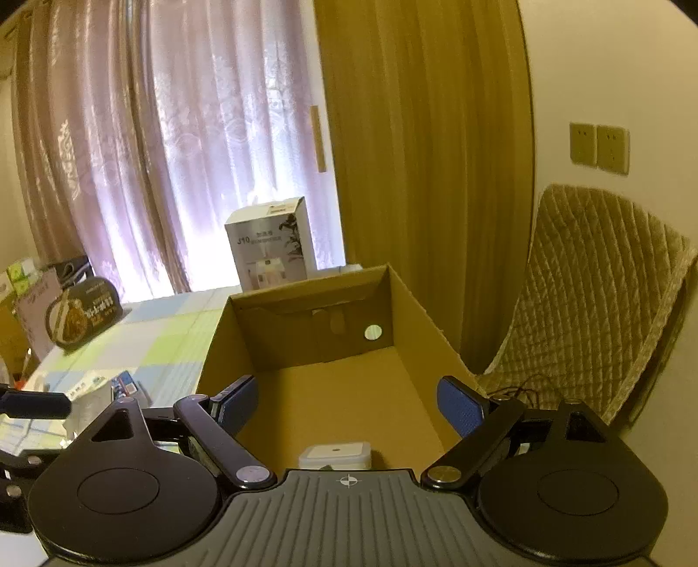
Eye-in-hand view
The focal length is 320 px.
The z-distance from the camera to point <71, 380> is 18.5 inches.
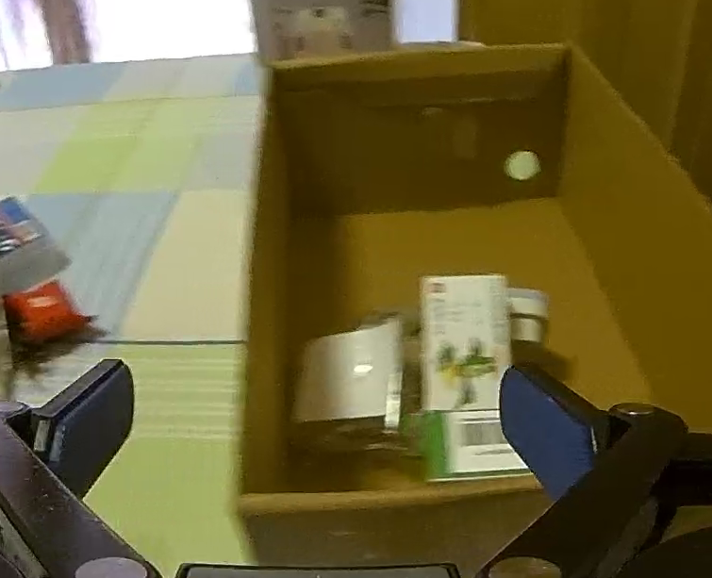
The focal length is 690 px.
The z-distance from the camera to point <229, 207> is 22.0 inches.
